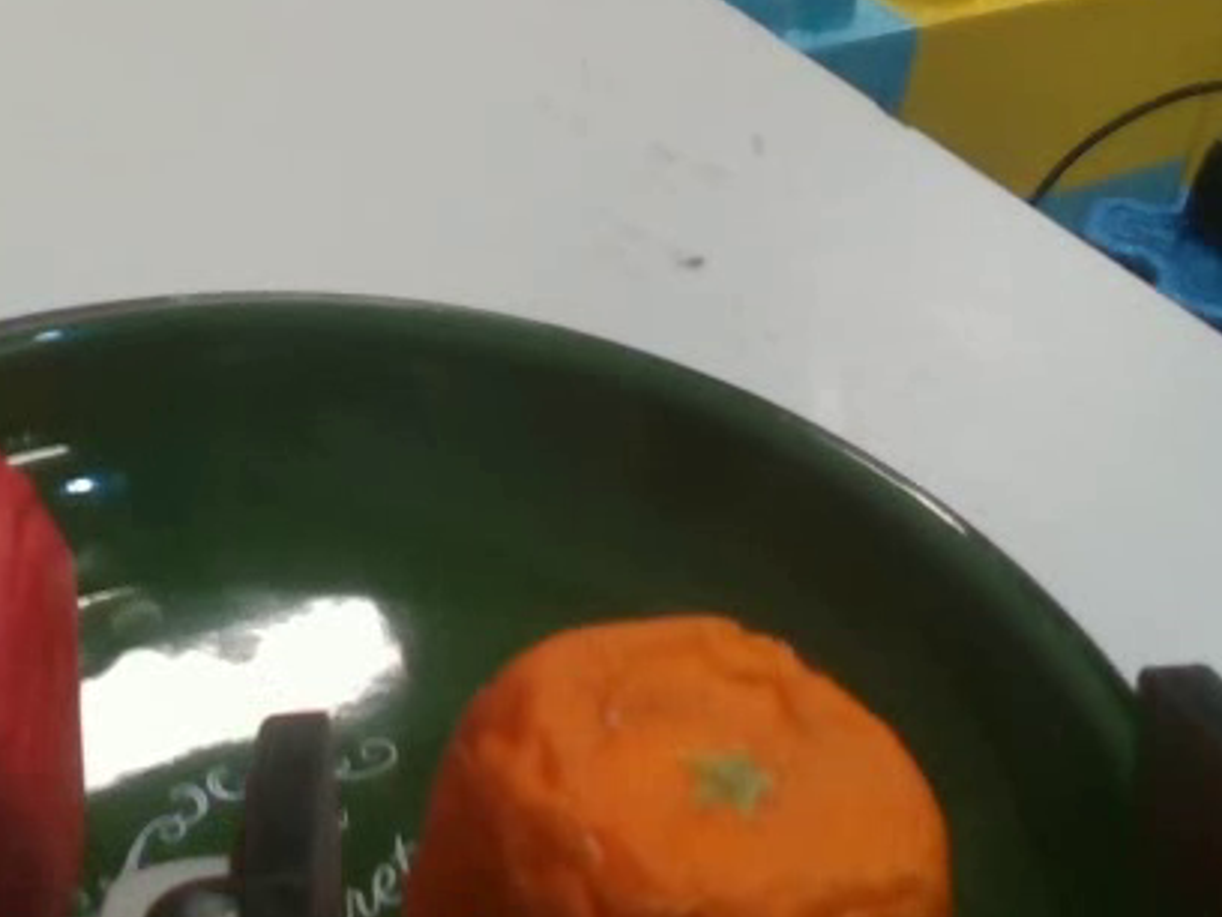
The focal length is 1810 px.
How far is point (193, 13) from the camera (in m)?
0.469
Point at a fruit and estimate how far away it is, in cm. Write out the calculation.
Pixel: (687, 822)
Endpoints: (423, 833), (947, 833)
Apparent size = 947 − 423 = 524 px
True size ≈ 5.8 cm
Distance = focal length × true size / apparent size = 1810 × 5.8 / 524 = 20.0 cm
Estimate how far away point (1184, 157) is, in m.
1.265
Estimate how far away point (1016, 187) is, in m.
1.231
